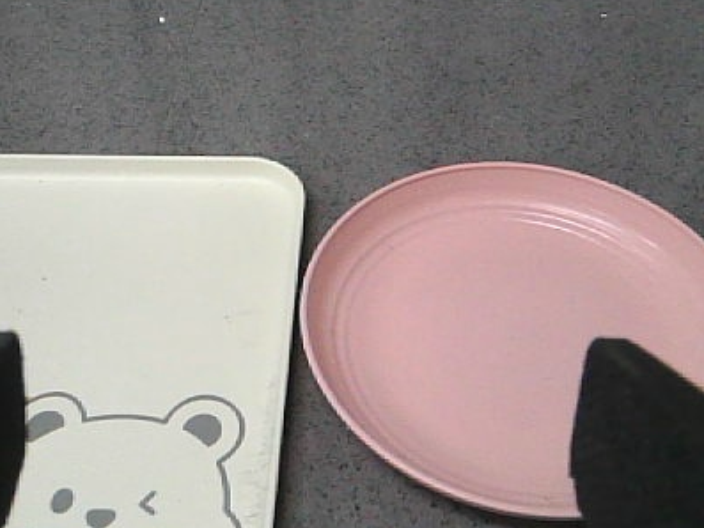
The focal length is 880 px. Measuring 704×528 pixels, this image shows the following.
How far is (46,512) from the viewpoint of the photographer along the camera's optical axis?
362mm

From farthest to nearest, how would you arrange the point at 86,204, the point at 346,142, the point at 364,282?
1. the point at 346,142
2. the point at 86,204
3. the point at 364,282

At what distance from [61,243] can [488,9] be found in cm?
36.0

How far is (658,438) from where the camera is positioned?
10.2cm

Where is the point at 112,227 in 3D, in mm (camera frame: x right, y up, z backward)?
(-130, 20, -474)

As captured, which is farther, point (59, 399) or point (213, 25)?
point (213, 25)

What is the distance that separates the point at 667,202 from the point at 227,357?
0.835ft

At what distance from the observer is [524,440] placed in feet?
1.252

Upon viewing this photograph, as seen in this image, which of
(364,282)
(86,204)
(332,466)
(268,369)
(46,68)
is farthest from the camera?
(46,68)

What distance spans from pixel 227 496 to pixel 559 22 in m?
0.427

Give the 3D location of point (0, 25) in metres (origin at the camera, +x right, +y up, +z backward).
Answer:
(-0.263, 0.179, -0.637)

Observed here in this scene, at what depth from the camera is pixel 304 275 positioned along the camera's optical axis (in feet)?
1.475

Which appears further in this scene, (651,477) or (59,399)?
(59,399)

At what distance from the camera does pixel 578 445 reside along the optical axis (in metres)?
0.126

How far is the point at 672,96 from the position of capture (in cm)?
56.3

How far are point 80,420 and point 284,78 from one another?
0.928ft

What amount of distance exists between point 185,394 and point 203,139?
0.635ft

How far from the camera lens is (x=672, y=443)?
9.9 cm

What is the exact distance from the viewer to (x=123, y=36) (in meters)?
0.625

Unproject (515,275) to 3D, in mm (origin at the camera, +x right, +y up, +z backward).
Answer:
(81, -5, -446)

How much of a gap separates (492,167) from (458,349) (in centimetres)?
11.0

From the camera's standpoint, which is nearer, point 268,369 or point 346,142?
point 268,369

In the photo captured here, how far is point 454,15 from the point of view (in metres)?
0.641
